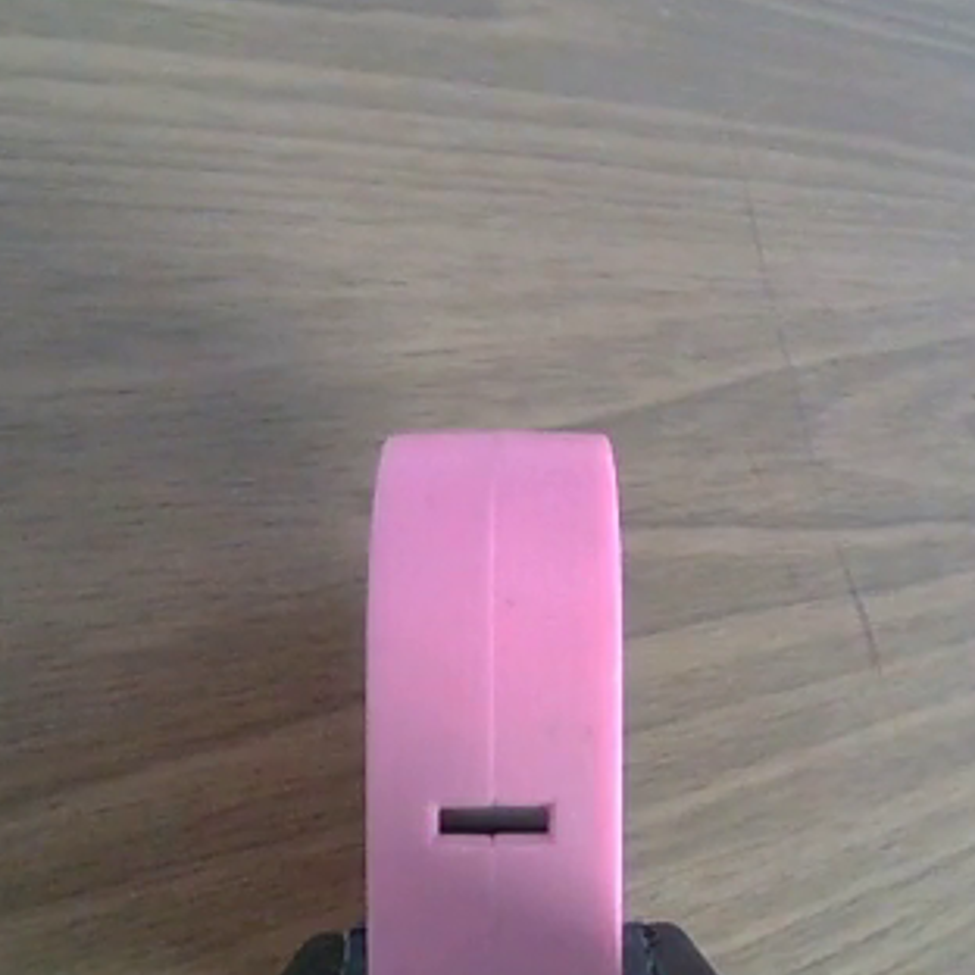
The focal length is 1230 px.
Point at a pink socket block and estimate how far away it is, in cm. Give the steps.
Pixel: (498, 914)
Opposite edges: (370, 868), (620, 868)
Size in pixels = 620 - 370 = 250 px
Physical size ≈ 1.6 cm
Distance from the camera = focal length × physical size / size in pixels = 1230 × 1.6 / 250 = 7.9 cm
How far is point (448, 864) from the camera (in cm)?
7.8
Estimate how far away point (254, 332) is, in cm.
14.1
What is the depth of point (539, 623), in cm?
7.9
